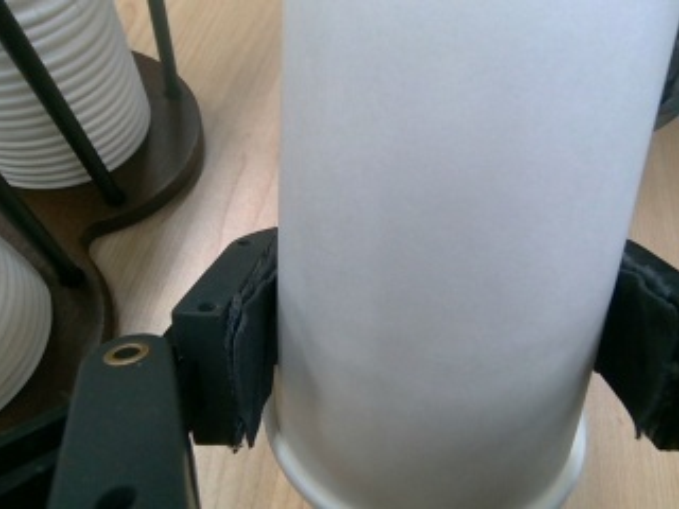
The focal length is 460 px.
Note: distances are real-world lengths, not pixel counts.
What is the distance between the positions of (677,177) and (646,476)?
0.182 meters

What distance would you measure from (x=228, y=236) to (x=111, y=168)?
0.183 ft

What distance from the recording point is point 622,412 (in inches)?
7.47

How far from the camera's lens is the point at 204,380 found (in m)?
0.070

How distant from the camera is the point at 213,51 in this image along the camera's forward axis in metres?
0.266

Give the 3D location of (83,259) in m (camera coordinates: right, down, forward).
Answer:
(-0.099, 0.002, 0.188)

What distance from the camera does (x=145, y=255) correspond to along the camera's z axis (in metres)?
0.203

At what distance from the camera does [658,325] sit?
63mm

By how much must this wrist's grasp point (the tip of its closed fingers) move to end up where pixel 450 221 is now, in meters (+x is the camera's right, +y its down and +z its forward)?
(-0.007, -0.011, -0.058)

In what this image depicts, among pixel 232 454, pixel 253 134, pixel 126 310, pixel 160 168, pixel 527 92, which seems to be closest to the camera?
pixel 527 92

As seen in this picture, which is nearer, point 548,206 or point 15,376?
point 548,206

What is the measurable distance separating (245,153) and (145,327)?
9.6cm

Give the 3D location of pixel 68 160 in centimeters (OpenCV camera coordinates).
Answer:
(-10.5, -3.7, 18.9)

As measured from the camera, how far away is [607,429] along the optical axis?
186 mm

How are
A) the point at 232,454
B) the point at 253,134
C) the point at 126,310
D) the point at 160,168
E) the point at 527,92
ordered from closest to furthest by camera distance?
the point at 527,92 → the point at 232,454 → the point at 126,310 → the point at 160,168 → the point at 253,134

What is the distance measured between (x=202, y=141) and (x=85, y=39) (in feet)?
0.235

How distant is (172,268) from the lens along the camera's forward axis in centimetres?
20.2

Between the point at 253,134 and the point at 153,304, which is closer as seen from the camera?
the point at 153,304

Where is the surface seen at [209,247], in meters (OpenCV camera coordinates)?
(-0.057, -0.003, 0.208)

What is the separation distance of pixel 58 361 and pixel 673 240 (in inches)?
11.64

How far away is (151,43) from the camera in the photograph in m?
0.264

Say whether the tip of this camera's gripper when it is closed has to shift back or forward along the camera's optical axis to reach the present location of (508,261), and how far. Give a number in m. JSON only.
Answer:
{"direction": "back", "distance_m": 0.057}

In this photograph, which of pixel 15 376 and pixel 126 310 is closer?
pixel 15 376

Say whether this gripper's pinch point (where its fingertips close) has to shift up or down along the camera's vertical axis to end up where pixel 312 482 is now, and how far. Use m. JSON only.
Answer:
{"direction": "down", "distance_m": 0.035}

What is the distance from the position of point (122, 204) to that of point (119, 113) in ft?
0.121

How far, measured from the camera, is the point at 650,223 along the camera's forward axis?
0.243m

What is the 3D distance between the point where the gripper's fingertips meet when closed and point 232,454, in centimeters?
10.5
